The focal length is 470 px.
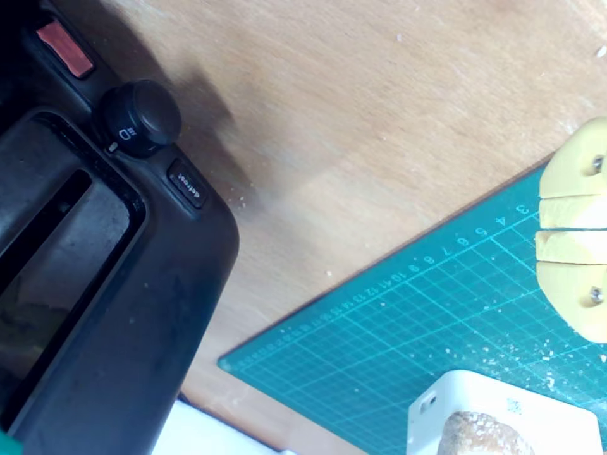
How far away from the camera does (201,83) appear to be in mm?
283

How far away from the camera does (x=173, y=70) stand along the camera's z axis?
0.28m

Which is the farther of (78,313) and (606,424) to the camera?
(606,424)

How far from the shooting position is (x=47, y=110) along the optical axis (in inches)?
8.03

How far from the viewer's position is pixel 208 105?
0.961 ft

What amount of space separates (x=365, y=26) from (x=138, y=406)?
21.3 centimetres

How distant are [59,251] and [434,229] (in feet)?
0.75

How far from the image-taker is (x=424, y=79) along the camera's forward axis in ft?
0.83

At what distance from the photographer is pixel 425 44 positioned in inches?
9.47

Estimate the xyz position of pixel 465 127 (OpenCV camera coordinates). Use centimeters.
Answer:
(8.8, -5.4, 26.7)

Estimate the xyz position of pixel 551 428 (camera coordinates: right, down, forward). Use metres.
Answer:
(0.203, 0.165, 0.399)

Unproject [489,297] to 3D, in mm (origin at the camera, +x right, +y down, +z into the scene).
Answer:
(134, 51, 351)

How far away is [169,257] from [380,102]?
143 mm

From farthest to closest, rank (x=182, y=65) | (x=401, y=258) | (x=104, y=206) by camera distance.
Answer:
(x=401, y=258) → (x=182, y=65) → (x=104, y=206)

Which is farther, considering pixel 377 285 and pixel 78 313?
pixel 377 285

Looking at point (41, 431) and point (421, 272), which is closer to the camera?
point (41, 431)

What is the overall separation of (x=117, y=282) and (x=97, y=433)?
0.211 ft

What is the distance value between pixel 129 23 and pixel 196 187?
3.87 inches

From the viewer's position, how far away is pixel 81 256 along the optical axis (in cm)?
20.5

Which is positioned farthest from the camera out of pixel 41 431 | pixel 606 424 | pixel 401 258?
pixel 606 424

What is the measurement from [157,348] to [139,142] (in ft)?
0.34

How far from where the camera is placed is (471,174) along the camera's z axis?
11.23 inches

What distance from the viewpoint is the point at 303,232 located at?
0.35 metres
